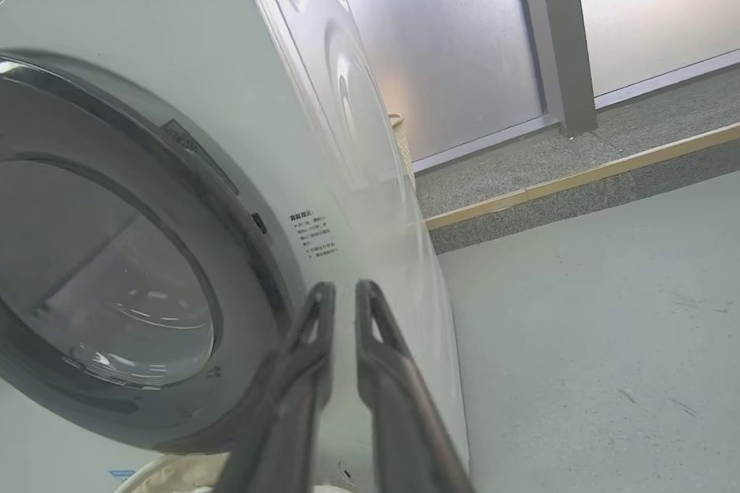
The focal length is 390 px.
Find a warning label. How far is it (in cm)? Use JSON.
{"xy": [313, 231], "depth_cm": 32.7}
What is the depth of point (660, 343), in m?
0.564
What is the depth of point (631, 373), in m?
0.549
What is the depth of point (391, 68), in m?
1.046
